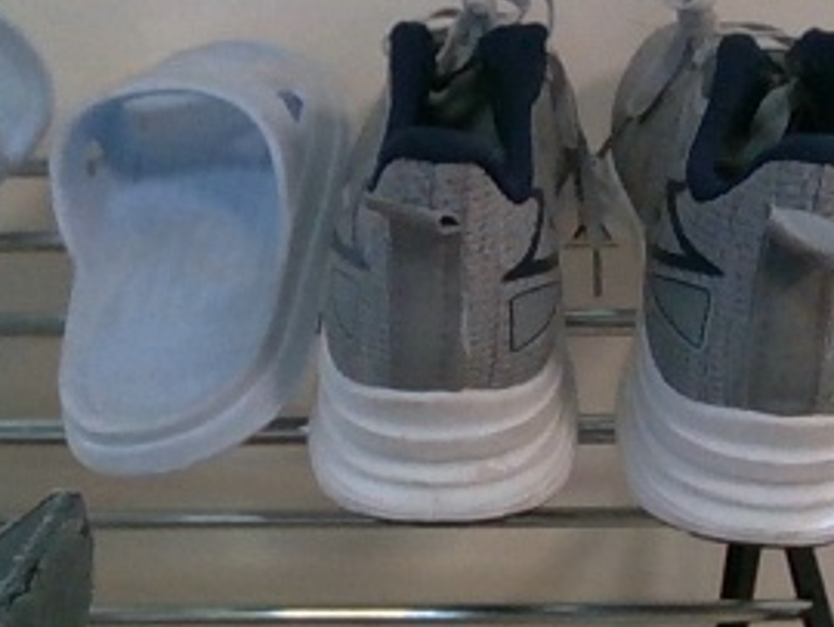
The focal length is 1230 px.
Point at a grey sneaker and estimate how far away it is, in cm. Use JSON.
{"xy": [745, 152], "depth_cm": 32.0}
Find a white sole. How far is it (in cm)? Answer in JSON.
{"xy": [739, 477], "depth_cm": 33.0}
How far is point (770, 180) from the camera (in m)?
0.301
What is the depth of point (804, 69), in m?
0.347
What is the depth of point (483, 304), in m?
0.333
